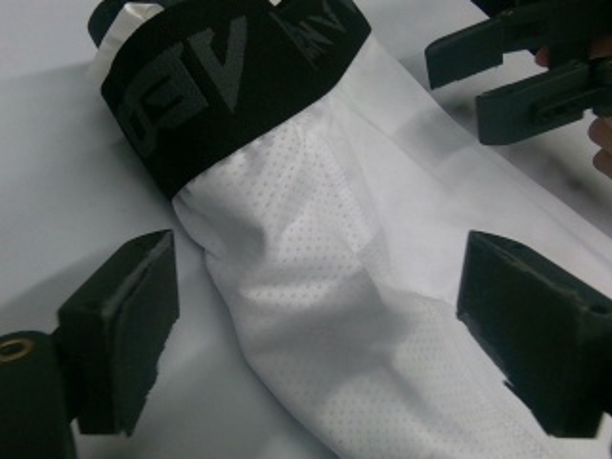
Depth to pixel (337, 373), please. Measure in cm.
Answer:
About 11.5 cm.
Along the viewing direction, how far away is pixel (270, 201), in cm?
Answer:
About 10.3 cm.
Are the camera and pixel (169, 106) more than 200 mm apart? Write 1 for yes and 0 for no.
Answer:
0
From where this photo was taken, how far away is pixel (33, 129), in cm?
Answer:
About 11.8 cm.
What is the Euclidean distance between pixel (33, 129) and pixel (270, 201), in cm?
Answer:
About 7.7 cm.
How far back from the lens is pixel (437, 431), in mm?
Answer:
About 122 mm.
